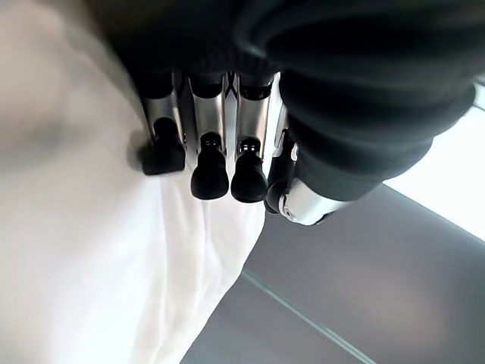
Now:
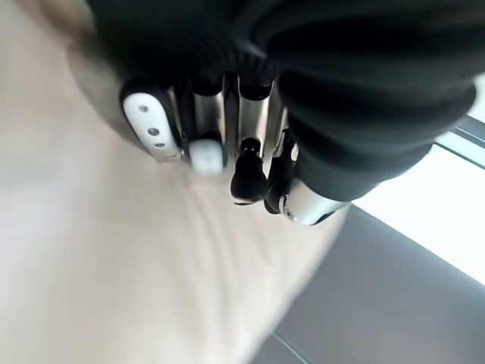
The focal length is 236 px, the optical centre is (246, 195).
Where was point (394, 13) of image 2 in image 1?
on the gripper
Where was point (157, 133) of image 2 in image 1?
moved
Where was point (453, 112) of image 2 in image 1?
on the gripper
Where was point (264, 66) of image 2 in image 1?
on the gripper
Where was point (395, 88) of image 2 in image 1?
on the gripper
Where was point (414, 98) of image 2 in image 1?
on the gripper
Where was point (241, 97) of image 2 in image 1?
on the gripper
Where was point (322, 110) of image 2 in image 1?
on the gripper
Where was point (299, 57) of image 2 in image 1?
on the gripper
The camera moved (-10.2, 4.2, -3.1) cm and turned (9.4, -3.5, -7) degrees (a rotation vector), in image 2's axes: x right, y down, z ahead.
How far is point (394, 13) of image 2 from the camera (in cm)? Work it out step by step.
In image 1: it moves with the camera, so can't triangulate
Depth by eye ≈ 4.2 cm
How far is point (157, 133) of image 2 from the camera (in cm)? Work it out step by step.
In image 1: it moved, so can't triangulate
Depth by eye ≈ 10.7 cm
